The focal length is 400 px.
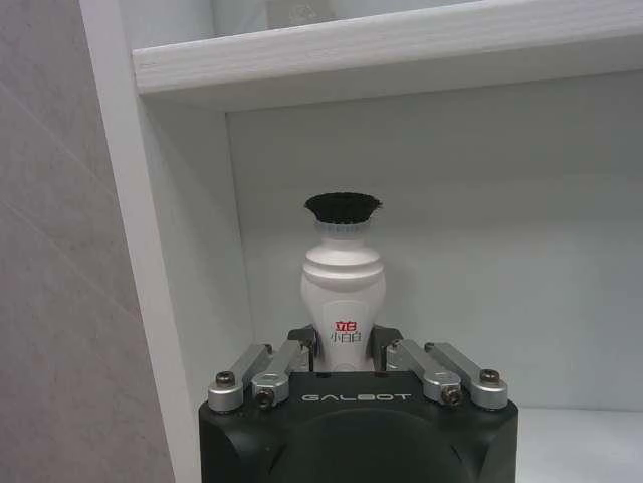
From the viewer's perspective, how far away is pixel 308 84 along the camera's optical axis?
180mm

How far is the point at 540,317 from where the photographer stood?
0.834ft

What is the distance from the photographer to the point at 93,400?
34.2 cm

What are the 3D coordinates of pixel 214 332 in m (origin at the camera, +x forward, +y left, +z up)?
(0.220, 0.061, -0.047)

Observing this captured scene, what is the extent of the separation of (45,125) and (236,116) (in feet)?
0.502

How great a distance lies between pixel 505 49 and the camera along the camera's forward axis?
0.468 ft

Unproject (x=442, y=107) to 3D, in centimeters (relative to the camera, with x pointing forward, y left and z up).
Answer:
(23.5, -7.1, 8.4)

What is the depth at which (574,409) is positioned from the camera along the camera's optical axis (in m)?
0.263

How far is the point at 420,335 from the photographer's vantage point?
27.0 centimetres

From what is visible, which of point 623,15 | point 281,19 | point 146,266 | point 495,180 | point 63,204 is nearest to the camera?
point 623,15

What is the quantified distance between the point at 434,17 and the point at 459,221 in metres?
0.134

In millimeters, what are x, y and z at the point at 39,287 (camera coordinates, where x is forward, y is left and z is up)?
(324, 234, -33)

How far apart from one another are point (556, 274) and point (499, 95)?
4.54 inches

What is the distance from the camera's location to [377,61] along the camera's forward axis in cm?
15.0

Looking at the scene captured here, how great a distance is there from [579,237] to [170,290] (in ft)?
0.770

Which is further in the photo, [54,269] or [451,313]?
[54,269]

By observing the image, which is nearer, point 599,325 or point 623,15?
point 623,15

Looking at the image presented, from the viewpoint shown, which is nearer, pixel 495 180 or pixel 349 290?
pixel 349 290

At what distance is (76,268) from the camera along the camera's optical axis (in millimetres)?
312

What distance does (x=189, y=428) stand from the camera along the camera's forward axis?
0.649ft

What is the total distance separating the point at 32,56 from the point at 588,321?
417mm

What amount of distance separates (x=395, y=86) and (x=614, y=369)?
0.227 m

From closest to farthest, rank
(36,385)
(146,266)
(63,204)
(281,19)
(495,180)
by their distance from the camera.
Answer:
(146,266), (281,19), (495,180), (63,204), (36,385)
